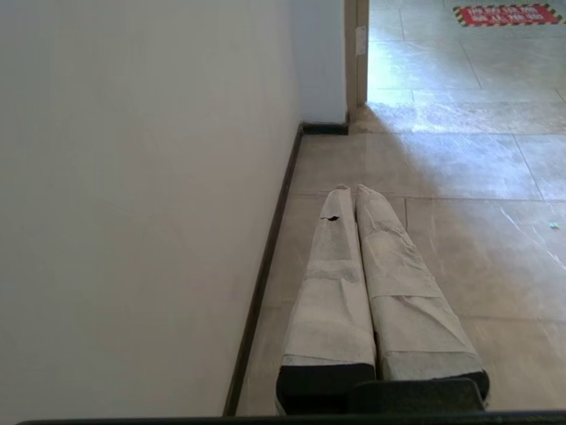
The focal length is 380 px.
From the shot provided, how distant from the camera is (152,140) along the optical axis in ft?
1.59

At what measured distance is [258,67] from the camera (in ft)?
2.99

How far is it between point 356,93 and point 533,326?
1.06 meters

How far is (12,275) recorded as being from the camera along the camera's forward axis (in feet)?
0.99

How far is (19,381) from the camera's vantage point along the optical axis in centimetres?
30.8

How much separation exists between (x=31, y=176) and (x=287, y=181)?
0.94m

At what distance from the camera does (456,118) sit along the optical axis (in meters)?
1.45

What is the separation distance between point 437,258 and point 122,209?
2.587 ft

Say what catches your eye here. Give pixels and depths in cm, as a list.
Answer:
- hallway floor [531, 265]: 90.5 cm

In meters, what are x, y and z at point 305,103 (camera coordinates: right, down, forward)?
(0.081, -0.394, 1.405)

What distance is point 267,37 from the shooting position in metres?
0.98

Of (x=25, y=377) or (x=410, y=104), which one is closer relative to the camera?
(x=25, y=377)

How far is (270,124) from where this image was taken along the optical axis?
3.402 ft

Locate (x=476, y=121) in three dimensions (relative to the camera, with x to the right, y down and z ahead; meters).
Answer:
(0.739, -0.349, 1.419)

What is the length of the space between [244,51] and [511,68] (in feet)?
4.96

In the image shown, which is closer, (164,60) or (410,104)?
(164,60)

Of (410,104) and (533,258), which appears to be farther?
(410,104)

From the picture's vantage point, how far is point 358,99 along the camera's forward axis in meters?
1.56
